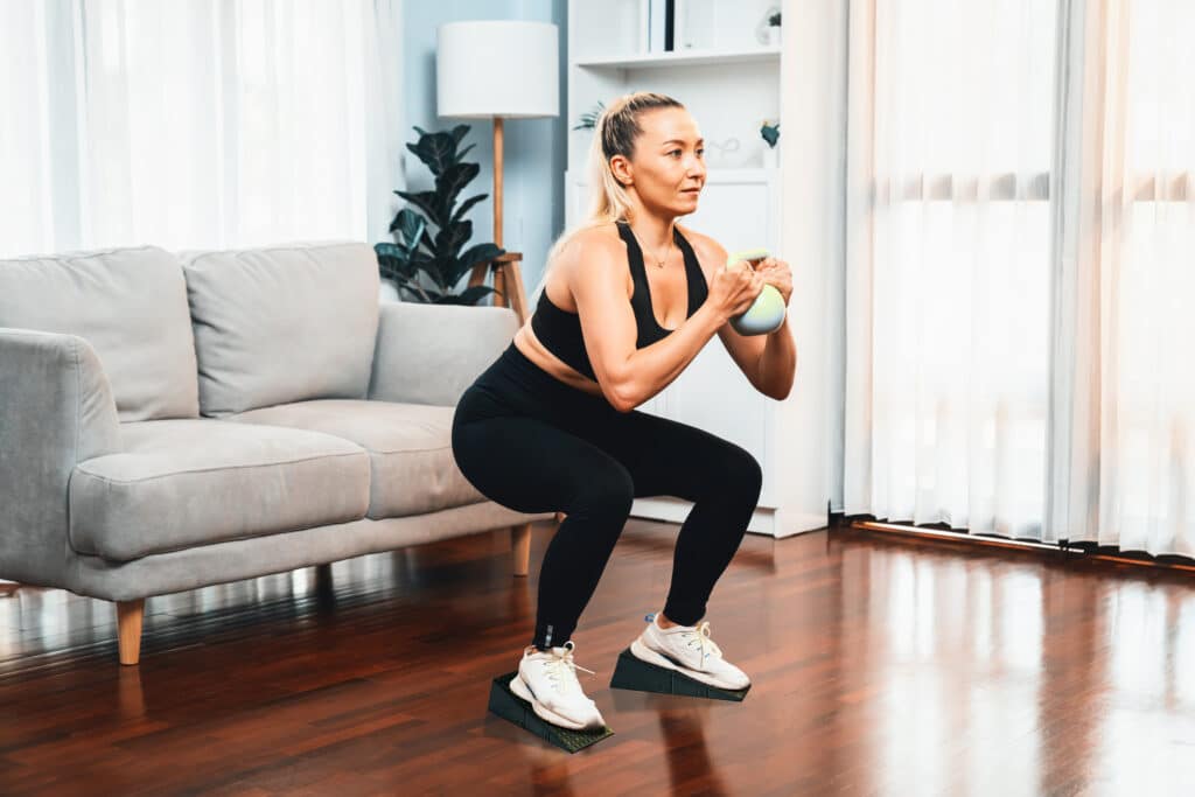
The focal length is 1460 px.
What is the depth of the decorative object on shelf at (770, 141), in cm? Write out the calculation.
Endpoints: (769, 119), (769, 167)
Physical span ~ 14.5 cm
Apparent span = 167 - 119 = 48 px
Depth = focal length * physical span / apparent span = 1460 * 14.5 / 48 = 441.0 cm
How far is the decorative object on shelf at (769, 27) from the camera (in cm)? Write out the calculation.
Endpoints: (773, 3), (769, 46)
Physical span ~ 13.3 cm
Apparent span = sqrt((773 - 769)**2 + (46 - 3)**2) = 43 px
Depth = focal length * physical span / apparent span = 1460 * 13.3 / 43 = 451.6 cm
